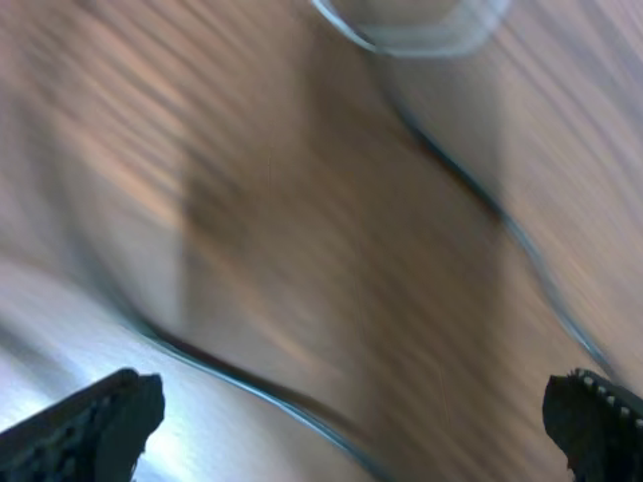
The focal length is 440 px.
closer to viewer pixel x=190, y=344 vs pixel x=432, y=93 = pixel x=190, y=344
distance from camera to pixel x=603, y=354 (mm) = 243
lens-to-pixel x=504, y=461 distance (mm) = 222
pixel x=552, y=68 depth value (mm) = 244
